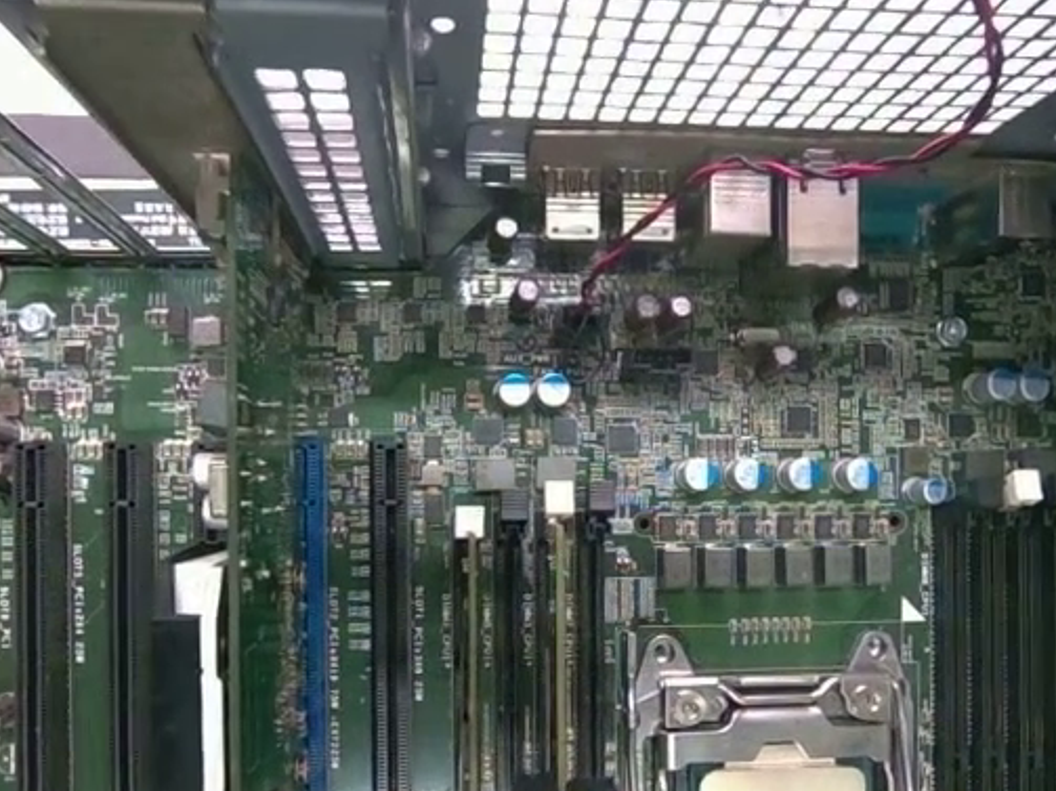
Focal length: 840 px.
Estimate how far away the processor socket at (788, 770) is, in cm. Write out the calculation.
Physical size: about 7.5 cm
Edges: (622, 766), (918, 774)
Size in the image = sqrt((918 - 622)^2 + (774 - 766)^2) = 296 px
Distance from the camera = focal length * physical size / size in the image = 840 * 7.5 / 296 = 21.3 cm
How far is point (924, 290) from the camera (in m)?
0.216
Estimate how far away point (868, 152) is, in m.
0.182
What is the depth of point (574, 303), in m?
0.205
